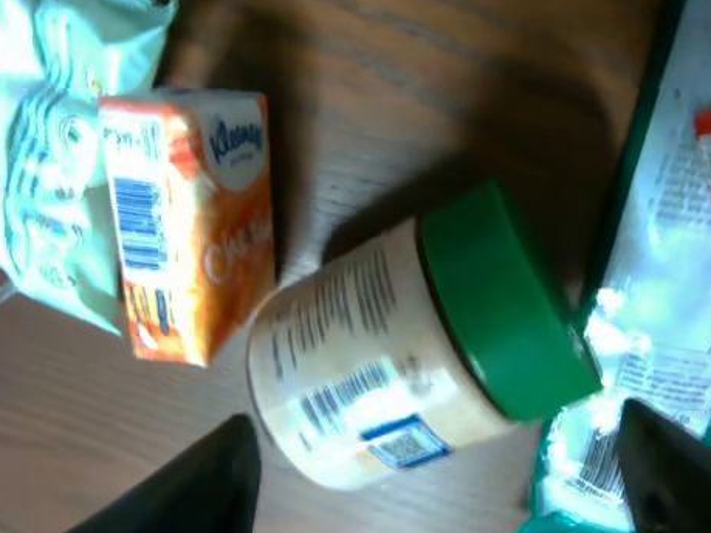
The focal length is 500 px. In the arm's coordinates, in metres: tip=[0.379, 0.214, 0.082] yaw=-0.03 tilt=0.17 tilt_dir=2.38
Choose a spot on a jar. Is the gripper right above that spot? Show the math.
Jar: at (419, 350)
Spot straight below the gripper: (437, 385)
Gap right in the picture ≈ -0.005 m
Gap up in the picture ≈ 0.008 m
Picture right, in the arm's axes = (cos(yaw), sin(yaw)) = (cos(-0.03), sin(-0.03)) = (1.000, -0.030)
Picture up, in the arm's axes = (-sin(yaw), cos(yaw)) = (0.030, 1.000)
Move = gap right × picture right + gap up × picture up = -0.005 × (1.000, -0.030) + 0.008 × (0.030, 1.000) = (-0.005, 0.008) m
New position = tip + move = (0.379, 0.214) + (-0.005, 0.008) = (0.374, 0.222) m
Length of the move = √((-0.005)² + 0.008²) = 0.009 m
Lined up (within 0.02 m)? 0.009 < 0.02, so yes
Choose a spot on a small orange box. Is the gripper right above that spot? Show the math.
Small orange box: at (185, 135)
Spot straight below the gripper: (437, 385)
Gap right in the picture ≈ -0.064 m
Gap up in the picture ≈ 0.054 m
Picture right, in the arm's axes = (cos(yaw), sin(yaw)) = (cos(-0.03), sin(-0.03)) = (1.000, -0.030)
Picture up, in the arm's axes = (-sin(yaw), cos(yaw)) = (0.030, 1.000)
Move = gap right × picture right + gap up × picture up = -0.064 × (1.000, -0.030) + 0.054 × (0.030, 1.000) = (-0.062, 0.056) m
New position = tip + move = (0.379, 0.214) + (-0.062, 0.056) = (0.317, 0.270) m
Length of the move = √((-0.062)² + 0.056²) = 0.084 m
Lined up (within 0.02 m)? 0.084 ≥ 0.02, so no
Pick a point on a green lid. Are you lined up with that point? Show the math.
Green lid: at (504, 304)
Spot straight below the gripper: (437, 385)
Gap right in the picture ≈ 0.013 m
Gap up in the picture ≈ 0.019 m
Picture right, in the arm's axes = (cos(yaw), sin(yaw)) = (cos(-0.03), sin(-0.03)) = (1.000, -0.030)
Picture up, in the arm's axes = (-sin(yaw), cos(yaw)) = (0.030, 1.000)
Move = gap right × picture right + gap up × picture up = 0.013 × (1.000, -0.030) + 0.019 × (0.030, 1.000) = (0.014, 0.019) m
New position = tip + move = (0.379, 0.214) + (0.014, 0.019) = (0.393, 0.233) m
Length of the move = √(0.014² + 0.019²) = 0.024 m
Lined up (within 0.02 m)? 0.024 ≥ 0.02, so no
